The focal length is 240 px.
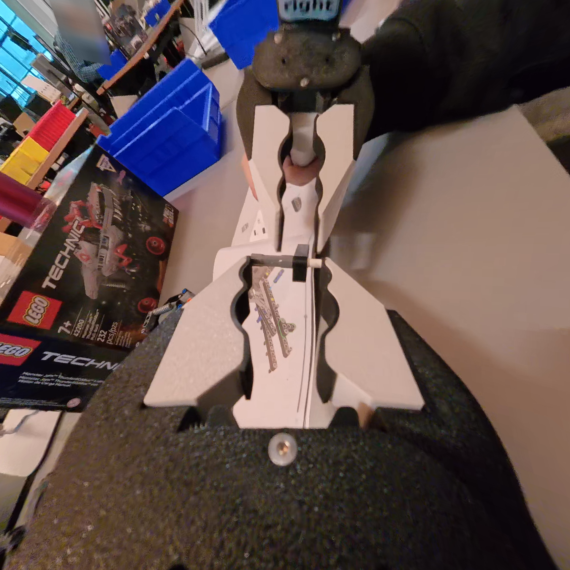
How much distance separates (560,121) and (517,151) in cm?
120.6

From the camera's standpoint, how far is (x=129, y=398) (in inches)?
2.49

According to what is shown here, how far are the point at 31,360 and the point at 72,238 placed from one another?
0.129m

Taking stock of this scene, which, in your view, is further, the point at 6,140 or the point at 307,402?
the point at 6,140

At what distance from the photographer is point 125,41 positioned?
2298 millimetres

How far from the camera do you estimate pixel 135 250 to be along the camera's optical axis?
331 mm

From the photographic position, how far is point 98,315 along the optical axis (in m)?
0.267

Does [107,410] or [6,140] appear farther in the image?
[6,140]

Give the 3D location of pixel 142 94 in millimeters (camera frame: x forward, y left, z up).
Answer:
(2675, 1596, 2134)

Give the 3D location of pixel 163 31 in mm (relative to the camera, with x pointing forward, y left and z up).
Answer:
(2701, 1377, 2859)

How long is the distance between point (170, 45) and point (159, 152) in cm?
383.2

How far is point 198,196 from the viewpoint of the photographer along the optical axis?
1.390 feet

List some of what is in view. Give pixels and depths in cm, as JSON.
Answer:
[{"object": "worktop", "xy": [447, 277], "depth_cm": 18.0}]

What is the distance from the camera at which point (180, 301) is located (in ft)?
0.829

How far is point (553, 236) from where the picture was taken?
0.160 metres

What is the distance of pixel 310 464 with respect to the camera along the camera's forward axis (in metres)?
0.048

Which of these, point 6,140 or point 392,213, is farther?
point 6,140

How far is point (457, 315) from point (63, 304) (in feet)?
1.153
